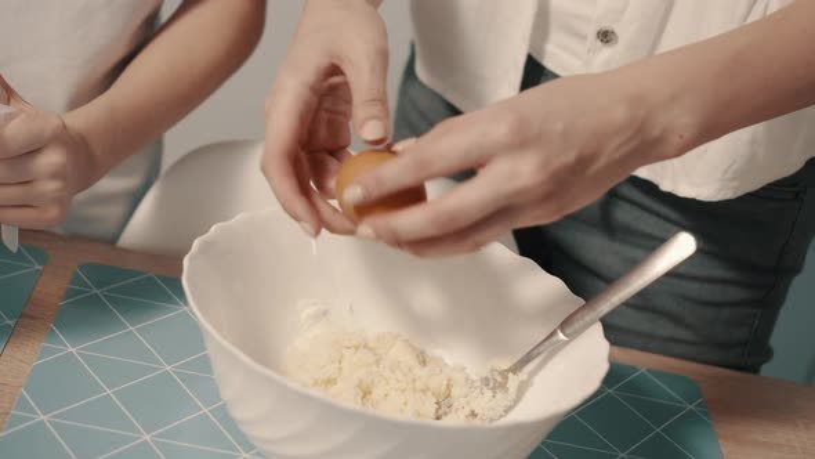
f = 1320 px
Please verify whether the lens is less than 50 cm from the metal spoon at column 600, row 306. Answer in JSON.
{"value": false}
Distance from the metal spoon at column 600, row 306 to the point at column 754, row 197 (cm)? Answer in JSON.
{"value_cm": 24.6}
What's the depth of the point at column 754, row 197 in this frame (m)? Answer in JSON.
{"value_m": 0.906}
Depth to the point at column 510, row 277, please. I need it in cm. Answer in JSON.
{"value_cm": 78.7}
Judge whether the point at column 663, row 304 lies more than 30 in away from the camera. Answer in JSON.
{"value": true}
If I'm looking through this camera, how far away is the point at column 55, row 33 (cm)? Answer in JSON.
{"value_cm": 93.0}
